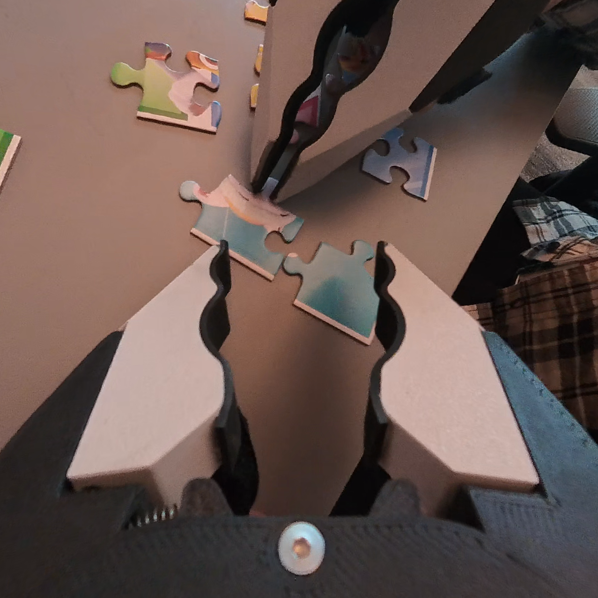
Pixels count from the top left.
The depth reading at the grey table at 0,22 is 14.7 centimetres.
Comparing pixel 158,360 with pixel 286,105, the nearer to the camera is pixel 158,360.
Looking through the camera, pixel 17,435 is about 6.9 centimetres away.
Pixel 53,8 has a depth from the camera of 15.5 centimetres.
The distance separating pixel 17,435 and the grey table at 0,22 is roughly 16.9 centimetres.
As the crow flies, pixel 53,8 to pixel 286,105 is 11.1 centimetres.
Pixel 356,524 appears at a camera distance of 5.3 centimetres.
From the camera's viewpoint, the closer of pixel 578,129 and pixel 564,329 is pixel 564,329.
